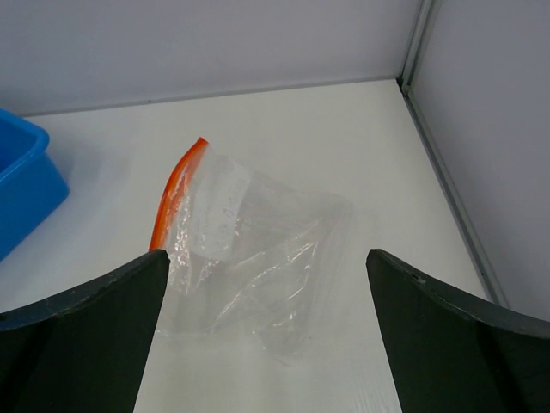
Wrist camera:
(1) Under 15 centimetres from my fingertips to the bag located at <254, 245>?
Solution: no
